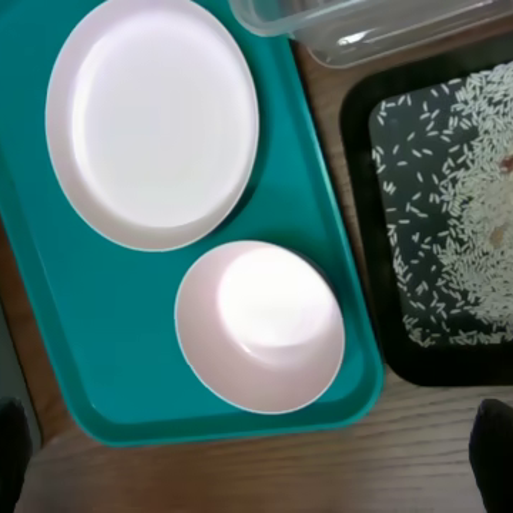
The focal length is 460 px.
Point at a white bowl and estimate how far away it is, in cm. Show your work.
Location: (260, 322)
Opposite edges: (195, 262), (323, 390)
Size in pixels = sqrt((323 - 195)^2 + (390 - 262)^2) = 181 px
True size ≈ 12.6 cm
Distance = focal length * true size / size in pixels = 460 * 12.6 / 181 = 32.0 cm
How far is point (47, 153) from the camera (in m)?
0.41
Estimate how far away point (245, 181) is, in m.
0.32
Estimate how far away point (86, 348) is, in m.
0.44
